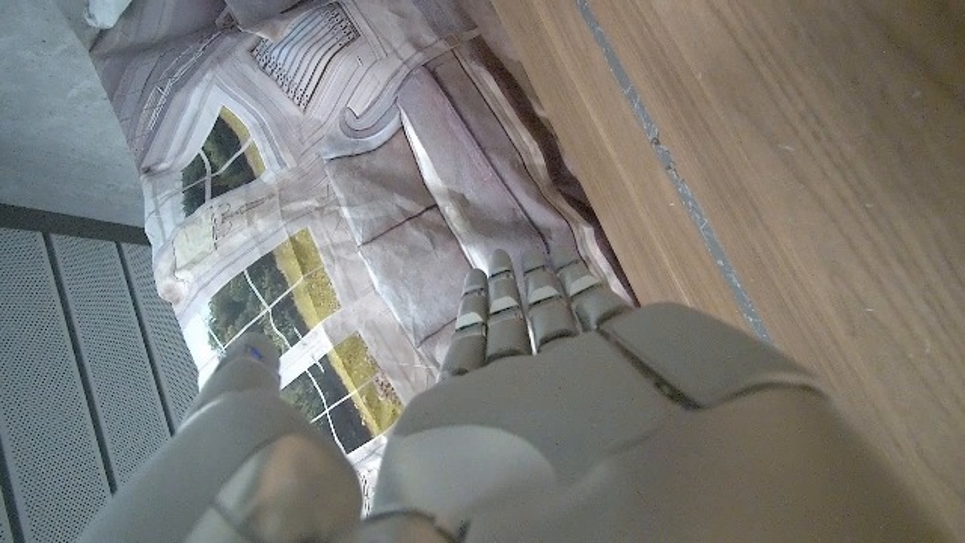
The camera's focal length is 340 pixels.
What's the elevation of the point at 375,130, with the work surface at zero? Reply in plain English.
Relative to the work surface, the height of the point at 375,130 is 27.6cm.

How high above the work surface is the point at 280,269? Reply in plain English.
Measured up from the work surface, the point at 280,269 is at 49.4cm.

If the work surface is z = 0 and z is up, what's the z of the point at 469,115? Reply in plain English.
The point at 469,115 is 11.5cm above the work surface.

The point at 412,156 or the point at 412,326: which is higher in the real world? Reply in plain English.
Of the point at 412,156 and the point at 412,326, the point at 412,326 is higher.

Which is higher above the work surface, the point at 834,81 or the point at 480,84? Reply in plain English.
The one that's higher is the point at 480,84.

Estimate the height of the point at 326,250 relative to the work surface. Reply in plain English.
The point at 326,250 is 41.4cm above the work surface.

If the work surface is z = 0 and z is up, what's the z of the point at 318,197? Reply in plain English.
Relative to the work surface, the height of the point at 318,197 is 40.7cm.

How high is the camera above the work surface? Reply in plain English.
The lens's height over the work surface is 14.1cm.

